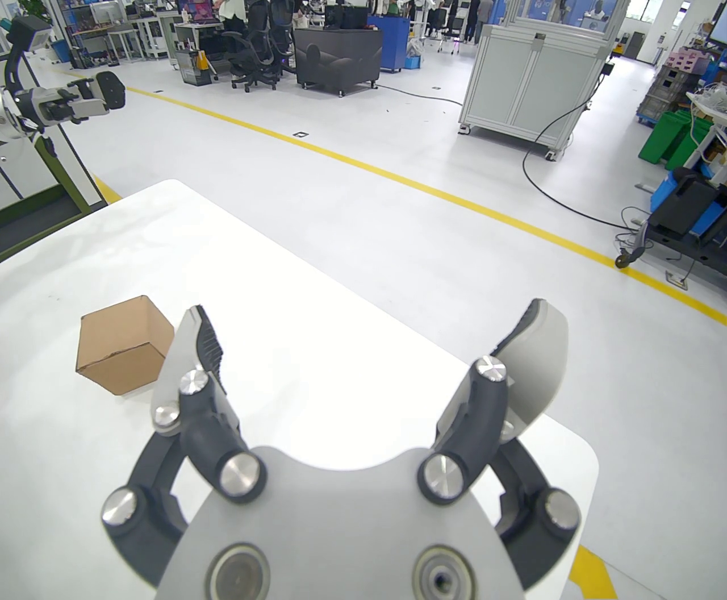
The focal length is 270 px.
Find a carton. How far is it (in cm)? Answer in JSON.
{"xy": [121, 352], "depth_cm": 30.0}
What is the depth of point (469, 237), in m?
1.579
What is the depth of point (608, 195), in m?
2.038
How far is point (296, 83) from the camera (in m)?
3.265
